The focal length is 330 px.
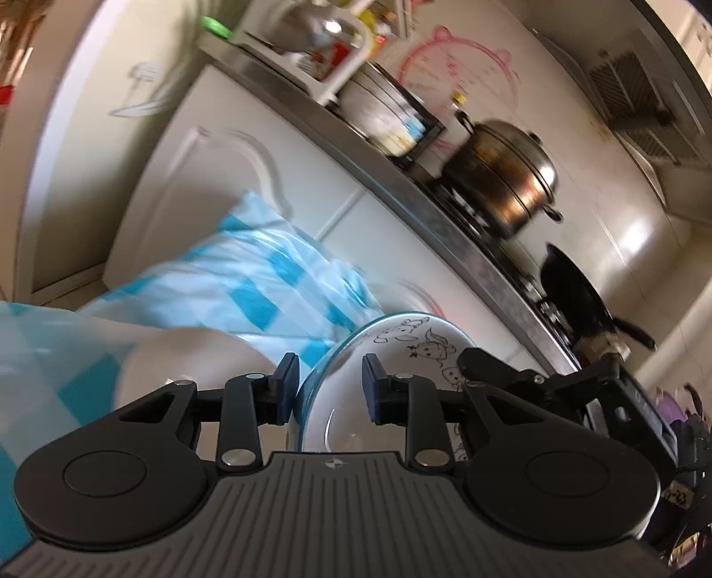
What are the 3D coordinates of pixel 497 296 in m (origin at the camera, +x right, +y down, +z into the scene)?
(0.234, 0.023, 0.472)

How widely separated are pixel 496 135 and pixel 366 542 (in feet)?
2.134

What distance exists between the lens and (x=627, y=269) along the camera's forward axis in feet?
2.564

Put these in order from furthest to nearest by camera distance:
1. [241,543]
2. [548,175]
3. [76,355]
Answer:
[548,175], [76,355], [241,543]

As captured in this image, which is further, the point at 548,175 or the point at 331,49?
the point at 548,175

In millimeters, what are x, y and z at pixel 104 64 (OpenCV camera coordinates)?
(-355, -320, 303)

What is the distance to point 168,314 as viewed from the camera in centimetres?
18.9

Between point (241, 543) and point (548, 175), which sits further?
point (548, 175)

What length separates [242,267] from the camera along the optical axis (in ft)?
0.955

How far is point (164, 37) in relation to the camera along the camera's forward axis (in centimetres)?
35.6

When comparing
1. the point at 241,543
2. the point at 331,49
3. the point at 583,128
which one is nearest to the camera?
the point at 241,543

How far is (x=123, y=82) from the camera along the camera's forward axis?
360 mm

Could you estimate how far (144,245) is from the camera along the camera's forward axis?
52.9 cm

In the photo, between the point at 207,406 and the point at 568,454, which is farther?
the point at 207,406

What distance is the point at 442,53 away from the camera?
2.546 ft

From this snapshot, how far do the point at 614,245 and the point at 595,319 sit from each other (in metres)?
0.418

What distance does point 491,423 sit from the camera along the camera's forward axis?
0.069 meters

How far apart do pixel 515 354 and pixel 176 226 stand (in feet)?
2.012

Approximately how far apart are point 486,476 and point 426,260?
1.469ft

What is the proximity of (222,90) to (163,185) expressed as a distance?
189 millimetres

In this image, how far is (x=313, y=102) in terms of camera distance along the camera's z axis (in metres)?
0.396

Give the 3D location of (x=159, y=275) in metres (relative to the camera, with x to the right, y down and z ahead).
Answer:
(-0.128, -0.004, 0.203)

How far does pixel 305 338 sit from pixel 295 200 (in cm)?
23.1
